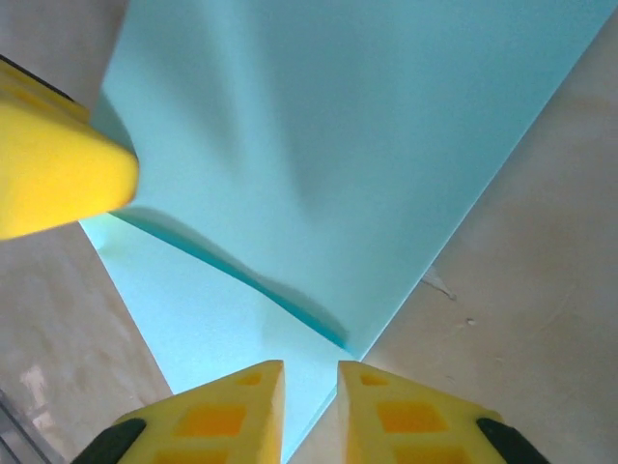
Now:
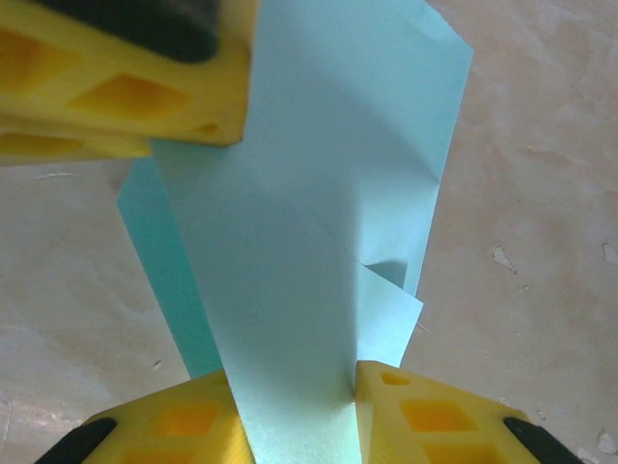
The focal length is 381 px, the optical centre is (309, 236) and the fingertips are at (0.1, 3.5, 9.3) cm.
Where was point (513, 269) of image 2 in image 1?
[447, 292]
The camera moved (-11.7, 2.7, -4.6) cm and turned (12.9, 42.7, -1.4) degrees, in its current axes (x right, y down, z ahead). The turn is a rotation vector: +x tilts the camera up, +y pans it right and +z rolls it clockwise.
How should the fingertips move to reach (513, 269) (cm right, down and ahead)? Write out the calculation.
In image 1: (447, 292)
Lens distortion: small
Corrected for the turn = (447, 292) rotated by (-12.9, -42.7, 1.4) degrees = (144, 391)
Shift in x = 144 - 513 = -369 px
Pixels from centre = 144 - 309 = -165 px
Depth = (focal length * move right - pixels from centre * move ahead) / shift = (381 * (-11.7) - (-165) * (-4.6)) / (-369) = (-4457.7 - 759) / (-369) = -5216.7 / (-369) = 14.1 cm
Right of the camera = (x - centre x) * depth / focal length = (513 - 309) * 14.1 / 381 = 7.5 cm
Down from the camera = (y - centre y) * depth / focal length = (269 - 236) * 14.1 / 381 = 1.2 cm
From the fingertips = (right, down, depth) - fingertips = (7.5, 1.2, 14.1) - (0.1, 3.5, 9.3) = (7.4, -2.3, 4.8) cm
Between the fingers? no
